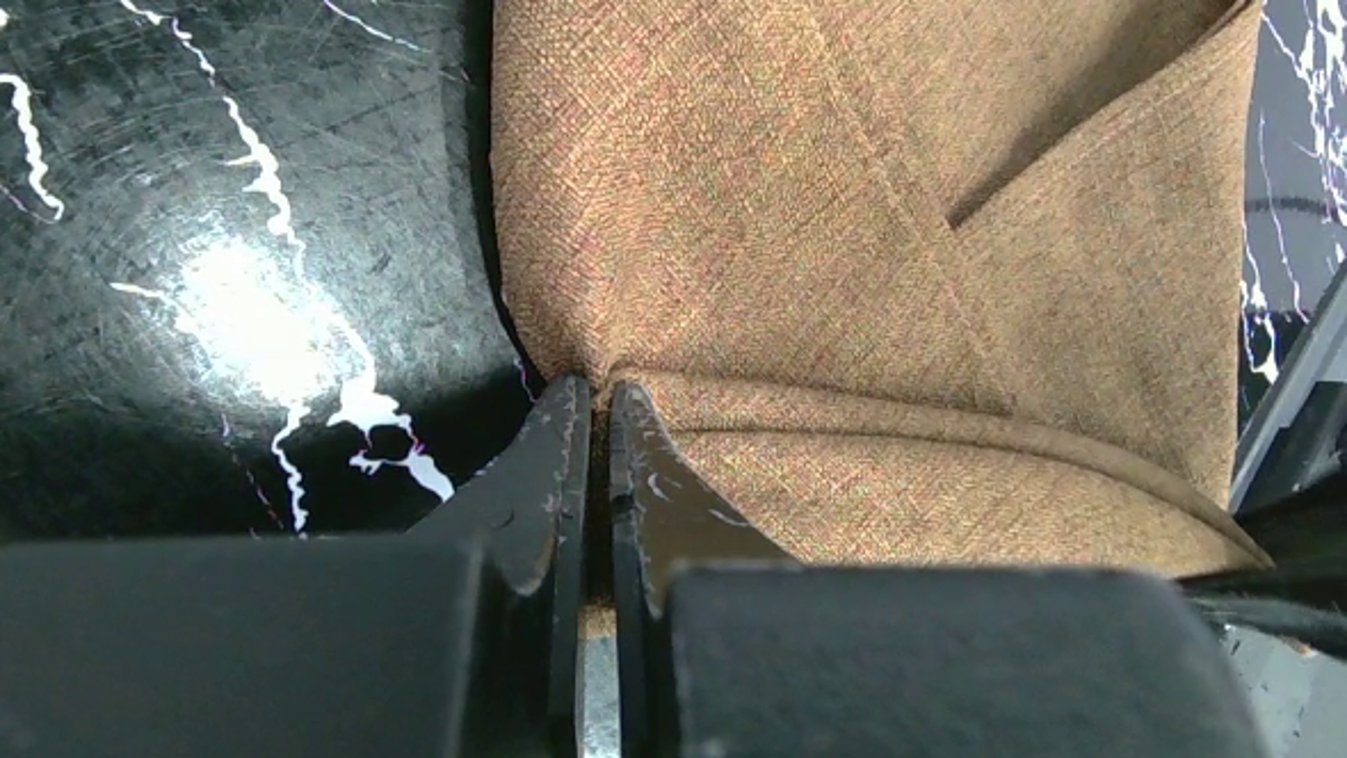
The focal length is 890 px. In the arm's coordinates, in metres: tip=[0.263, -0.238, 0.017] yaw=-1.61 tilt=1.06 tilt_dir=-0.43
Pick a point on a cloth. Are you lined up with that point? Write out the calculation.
Cloth: at (877, 58)
Where the gripper would land if lowered straight down: (608, 404)
Offset right in the image: about 0.070 m
Offset up in the image: about 0.075 m
Image right, in the arm's axes = (cos(yaw), sin(yaw)) = (cos(-1.61), sin(-1.61)) = (-0.039, -0.999)
Image up, in the arm's axes = (-sin(yaw), cos(yaw)) = (0.999, -0.039)
Move = offset right * image right + offset up * image up = 0.070 * (-0.039, -0.999) + 0.075 * (0.999, -0.039) = (0.072, -0.073) m
Goal = tip + move = (0.263, -0.238) + (0.072, -0.073) = (0.335, -0.311) m
Distance to move = sqrt(0.072^2 + (-0.073)^2) = 0.103 m
Lined up (within 0.02 m)? 0.103 >= 0.02, so no
